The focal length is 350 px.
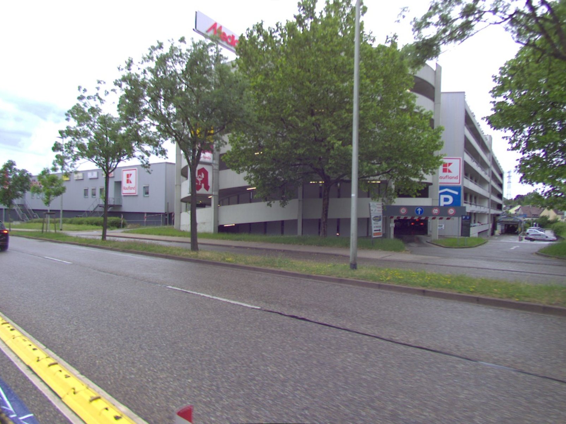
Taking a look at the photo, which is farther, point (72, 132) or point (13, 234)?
point (72, 132)

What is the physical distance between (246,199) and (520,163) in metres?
21.4

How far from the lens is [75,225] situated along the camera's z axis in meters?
47.2

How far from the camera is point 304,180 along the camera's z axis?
77.6 ft

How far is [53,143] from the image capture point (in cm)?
1844

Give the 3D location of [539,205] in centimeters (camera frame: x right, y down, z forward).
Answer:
(1349, -34, 1884)

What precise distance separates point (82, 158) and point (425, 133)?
18.9m

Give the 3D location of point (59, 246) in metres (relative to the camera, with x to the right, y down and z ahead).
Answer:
(-12.98, 1.93, 20.31)

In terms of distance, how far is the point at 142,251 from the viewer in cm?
1571

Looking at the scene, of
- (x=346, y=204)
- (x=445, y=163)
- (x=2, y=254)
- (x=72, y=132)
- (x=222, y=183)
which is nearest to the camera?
(x=2, y=254)

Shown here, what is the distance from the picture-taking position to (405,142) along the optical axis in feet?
55.6

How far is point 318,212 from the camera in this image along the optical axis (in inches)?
1053

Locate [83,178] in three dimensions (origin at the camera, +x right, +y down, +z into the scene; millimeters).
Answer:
(-35491, -5713, 62089)

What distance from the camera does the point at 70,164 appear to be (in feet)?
67.2

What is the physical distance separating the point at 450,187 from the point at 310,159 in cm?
2569

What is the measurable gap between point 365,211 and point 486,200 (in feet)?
171

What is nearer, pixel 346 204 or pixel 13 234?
pixel 13 234

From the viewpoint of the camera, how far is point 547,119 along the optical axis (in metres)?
14.4

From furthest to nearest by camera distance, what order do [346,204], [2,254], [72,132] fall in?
[346,204] → [72,132] → [2,254]

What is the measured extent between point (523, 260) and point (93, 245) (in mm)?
20297

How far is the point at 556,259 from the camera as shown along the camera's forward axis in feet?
45.6

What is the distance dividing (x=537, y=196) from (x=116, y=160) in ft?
75.7
